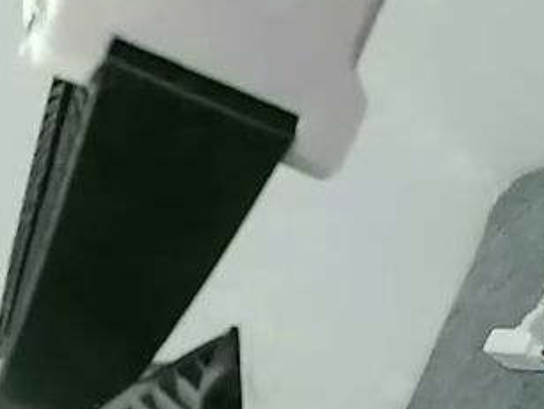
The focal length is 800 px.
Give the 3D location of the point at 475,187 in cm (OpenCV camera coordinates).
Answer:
(21.4, -1.8, 83.3)

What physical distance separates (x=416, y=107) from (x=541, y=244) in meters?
0.189

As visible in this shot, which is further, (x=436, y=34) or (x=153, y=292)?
(x=436, y=34)

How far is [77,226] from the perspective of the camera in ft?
0.322

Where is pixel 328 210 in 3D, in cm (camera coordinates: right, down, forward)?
(5.2, 0.6, 73.7)

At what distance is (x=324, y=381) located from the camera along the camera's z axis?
67.6 centimetres

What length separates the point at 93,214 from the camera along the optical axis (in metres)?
0.097

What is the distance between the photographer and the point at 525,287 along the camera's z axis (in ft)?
2.230

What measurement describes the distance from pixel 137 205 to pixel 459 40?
2.195ft

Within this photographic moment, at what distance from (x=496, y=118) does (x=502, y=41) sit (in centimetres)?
8.9

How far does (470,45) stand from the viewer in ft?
2.361

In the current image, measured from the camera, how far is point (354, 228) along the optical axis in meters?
0.743

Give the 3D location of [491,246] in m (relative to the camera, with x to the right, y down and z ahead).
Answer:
(0.220, 0.042, 0.793)

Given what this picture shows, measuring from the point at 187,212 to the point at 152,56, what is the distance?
0.020 meters

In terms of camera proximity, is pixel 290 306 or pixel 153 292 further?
pixel 290 306

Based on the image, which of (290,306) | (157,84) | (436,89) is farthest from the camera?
(436,89)

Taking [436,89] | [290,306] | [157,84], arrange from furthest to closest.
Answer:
[436,89] > [290,306] > [157,84]

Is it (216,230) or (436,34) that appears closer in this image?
(216,230)

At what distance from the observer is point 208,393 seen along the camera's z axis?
0.108 meters

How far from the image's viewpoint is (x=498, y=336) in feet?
2.037

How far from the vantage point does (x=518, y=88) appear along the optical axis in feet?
2.399

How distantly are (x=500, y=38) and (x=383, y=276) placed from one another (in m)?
0.239

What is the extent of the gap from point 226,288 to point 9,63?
0.253 m
